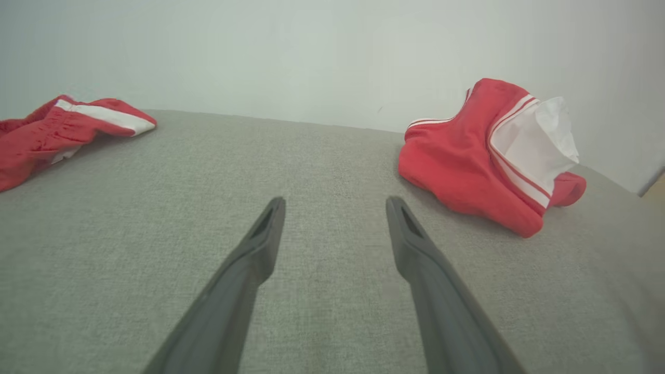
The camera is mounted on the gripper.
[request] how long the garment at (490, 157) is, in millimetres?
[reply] That's around 229 millimetres.
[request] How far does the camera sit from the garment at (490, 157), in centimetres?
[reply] That's 26.8 centimetres.
